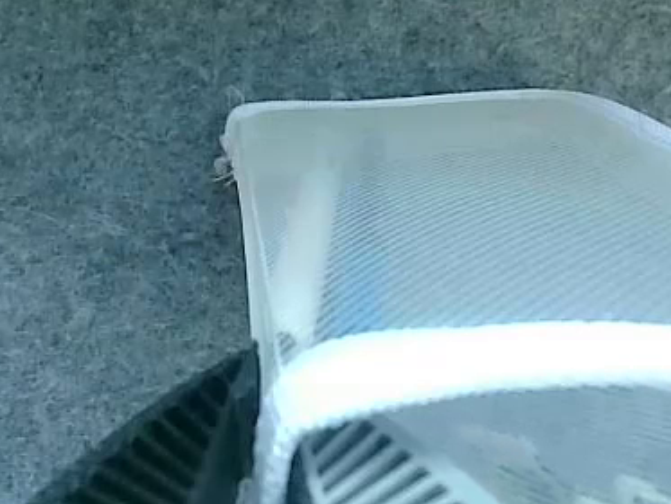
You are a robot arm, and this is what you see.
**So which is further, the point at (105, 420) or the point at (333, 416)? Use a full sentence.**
Between the point at (105, 420) and the point at (333, 416), the more distant from the lens is the point at (105, 420).

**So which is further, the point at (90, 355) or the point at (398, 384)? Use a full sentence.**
Between the point at (90, 355) and the point at (398, 384), the more distant from the lens is the point at (90, 355).

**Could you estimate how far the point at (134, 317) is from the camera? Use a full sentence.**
The picture puts the point at (134, 317) at a depth of 11 inches.

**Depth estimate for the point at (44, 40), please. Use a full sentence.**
Looking through the camera, the point at (44, 40) is about 11 inches away.

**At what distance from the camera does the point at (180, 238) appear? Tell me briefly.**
The camera depth at the point at (180, 238) is 11 inches.

